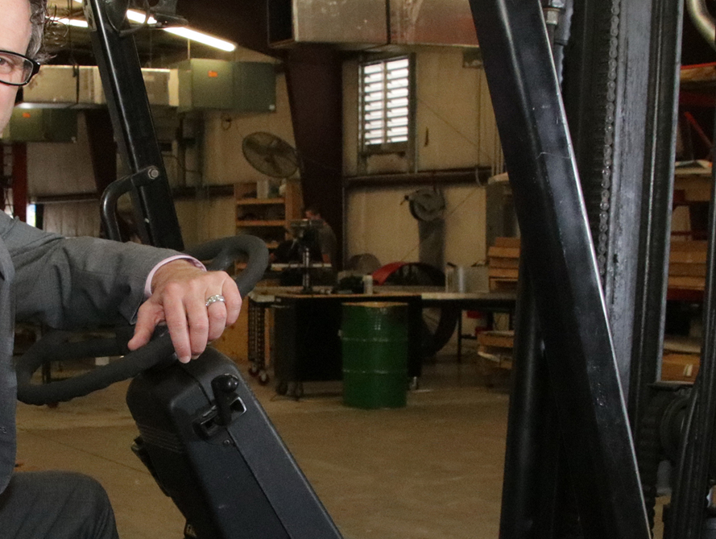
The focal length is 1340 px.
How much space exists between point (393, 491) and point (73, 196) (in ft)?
55.3

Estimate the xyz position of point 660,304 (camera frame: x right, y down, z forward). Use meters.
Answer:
(0.52, 0.06, 2.40)

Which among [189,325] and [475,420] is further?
[475,420]

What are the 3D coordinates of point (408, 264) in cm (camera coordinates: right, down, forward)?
(55, -5, 1506)

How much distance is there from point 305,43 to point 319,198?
637 cm

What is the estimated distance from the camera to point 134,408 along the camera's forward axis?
87.8 inches

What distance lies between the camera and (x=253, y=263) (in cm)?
203

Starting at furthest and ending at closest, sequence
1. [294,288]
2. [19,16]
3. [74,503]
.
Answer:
[294,288]
[74,503]
[19,16]

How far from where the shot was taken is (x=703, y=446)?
2.05 m

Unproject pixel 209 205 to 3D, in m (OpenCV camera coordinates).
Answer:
(-2.36, -1.03, 21.31)

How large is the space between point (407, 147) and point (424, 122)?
1.35 ft

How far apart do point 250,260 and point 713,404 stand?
716mm

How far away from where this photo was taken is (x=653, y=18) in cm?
237

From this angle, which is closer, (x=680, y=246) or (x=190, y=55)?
(x=680, y=246)

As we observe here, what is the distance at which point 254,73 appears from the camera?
56.3ft

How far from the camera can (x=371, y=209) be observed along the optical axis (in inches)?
722

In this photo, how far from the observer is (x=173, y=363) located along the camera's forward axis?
7.21 feet

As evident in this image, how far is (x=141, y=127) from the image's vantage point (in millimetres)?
2427

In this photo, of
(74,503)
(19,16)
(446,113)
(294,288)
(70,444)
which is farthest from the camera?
(446,113)

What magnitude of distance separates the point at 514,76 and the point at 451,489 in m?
5.73

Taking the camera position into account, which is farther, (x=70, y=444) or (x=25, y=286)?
(x=70, y=444)

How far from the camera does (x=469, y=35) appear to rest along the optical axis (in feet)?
40.9

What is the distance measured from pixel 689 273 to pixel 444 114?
8839 mm
